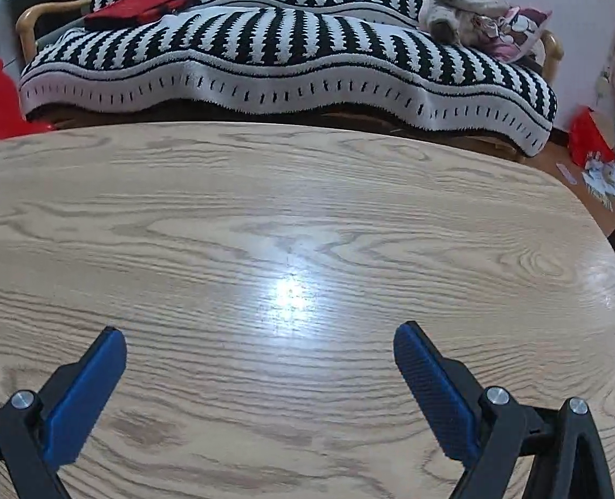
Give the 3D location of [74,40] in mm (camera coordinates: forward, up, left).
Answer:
(652, 626, 669)

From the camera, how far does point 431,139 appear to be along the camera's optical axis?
791 millimetres

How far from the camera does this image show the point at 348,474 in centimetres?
17.2

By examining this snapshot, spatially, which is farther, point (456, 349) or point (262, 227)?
point (262, 227)

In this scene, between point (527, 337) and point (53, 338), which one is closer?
point (53, 338)

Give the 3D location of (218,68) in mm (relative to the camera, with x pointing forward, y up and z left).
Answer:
(674, 426, 197)

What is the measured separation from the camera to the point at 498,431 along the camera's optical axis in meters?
0.058

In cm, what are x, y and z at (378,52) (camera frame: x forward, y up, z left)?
(67.2, 45.8, -18.2)

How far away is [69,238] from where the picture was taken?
0.861 ft

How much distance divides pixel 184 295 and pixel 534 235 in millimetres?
387

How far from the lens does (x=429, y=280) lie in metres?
0.277

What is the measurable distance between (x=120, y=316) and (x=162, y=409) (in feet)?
0.271

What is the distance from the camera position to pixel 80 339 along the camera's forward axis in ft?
0.665

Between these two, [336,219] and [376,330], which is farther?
[336,219]

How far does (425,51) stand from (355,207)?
2.063ft

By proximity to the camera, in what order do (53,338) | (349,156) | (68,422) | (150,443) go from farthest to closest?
1. (349,156)
2. (53,338)
3. (150,443)
4. (68,422)

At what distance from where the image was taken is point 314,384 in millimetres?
211

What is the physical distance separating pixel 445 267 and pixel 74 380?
0.291 metres

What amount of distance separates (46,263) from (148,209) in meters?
0.119

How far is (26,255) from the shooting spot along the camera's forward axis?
24.1 centimetres

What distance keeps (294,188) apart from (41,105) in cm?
90.5

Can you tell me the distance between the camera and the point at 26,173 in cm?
32.1

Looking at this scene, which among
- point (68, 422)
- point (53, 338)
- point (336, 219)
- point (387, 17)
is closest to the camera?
point (68, 422)
